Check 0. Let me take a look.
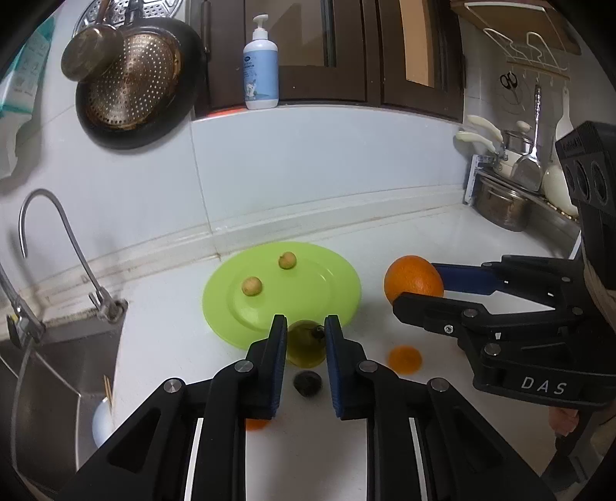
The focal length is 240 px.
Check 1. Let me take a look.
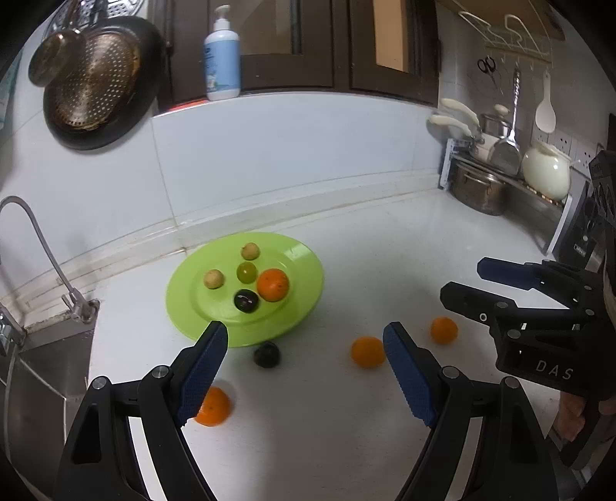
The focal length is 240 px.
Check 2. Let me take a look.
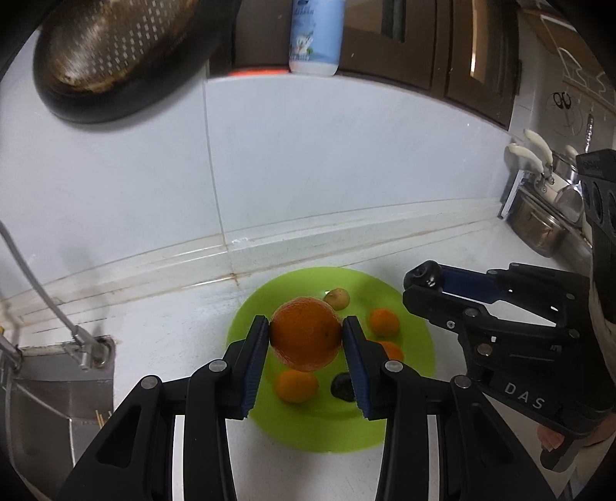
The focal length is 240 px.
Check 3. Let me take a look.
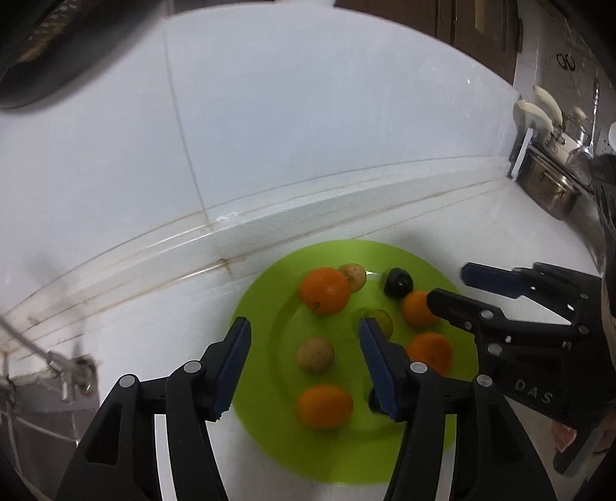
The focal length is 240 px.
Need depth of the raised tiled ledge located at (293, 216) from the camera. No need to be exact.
About 248 millimeters.
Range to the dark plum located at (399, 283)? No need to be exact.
About 195 millimeters.
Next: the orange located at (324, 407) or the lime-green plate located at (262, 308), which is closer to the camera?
The orange.
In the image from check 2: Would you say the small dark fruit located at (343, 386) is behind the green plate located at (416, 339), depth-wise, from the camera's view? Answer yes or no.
No.
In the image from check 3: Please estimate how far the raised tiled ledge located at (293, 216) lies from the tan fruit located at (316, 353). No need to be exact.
About 146 millimeters.
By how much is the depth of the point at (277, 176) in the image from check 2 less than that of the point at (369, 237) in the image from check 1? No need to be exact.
151 millimeters.
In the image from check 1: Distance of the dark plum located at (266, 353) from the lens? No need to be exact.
About 215 millimeters.
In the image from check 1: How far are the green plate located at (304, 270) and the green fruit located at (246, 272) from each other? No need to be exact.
About 79 millimeters.
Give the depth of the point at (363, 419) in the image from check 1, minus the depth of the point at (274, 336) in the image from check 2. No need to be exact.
72 millimeters.
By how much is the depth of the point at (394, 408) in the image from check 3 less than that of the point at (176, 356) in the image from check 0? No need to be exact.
181 millimeters.
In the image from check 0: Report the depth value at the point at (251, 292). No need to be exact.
About 316 millimeters.
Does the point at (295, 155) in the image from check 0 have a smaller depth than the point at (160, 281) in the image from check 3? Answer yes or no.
No.
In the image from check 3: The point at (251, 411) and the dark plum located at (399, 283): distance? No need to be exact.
About 157 millimeters.
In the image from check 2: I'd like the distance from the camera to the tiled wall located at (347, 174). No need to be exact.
About 291 millimeters.
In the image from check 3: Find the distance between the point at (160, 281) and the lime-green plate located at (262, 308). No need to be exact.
About 127 millimeters.
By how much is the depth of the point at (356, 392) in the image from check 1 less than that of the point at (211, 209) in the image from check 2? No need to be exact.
55 millimeters.
